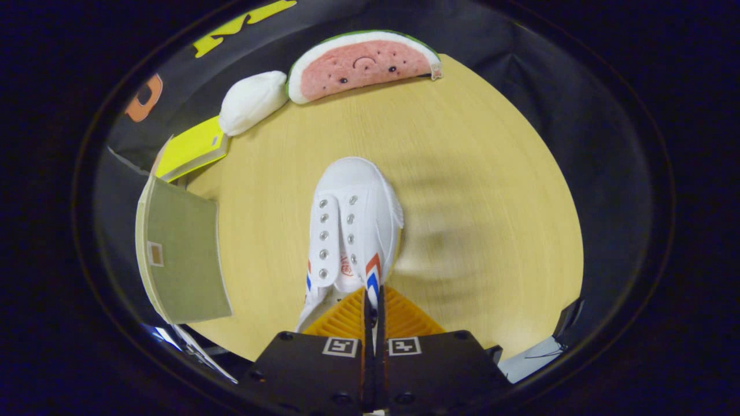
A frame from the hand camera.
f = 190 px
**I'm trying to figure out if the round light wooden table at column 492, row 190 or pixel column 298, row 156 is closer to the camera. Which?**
The round light wooden table at column 492, row 190.

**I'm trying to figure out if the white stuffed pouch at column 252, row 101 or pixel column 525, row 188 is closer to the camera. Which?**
Pixel column 525, row 188.

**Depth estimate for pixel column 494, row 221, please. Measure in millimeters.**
193 millimeters.

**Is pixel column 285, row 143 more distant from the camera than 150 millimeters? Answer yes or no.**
Yes.

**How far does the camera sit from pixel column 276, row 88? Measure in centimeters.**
24.4 centimeters.

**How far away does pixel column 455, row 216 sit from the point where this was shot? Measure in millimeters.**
203 millimeters.

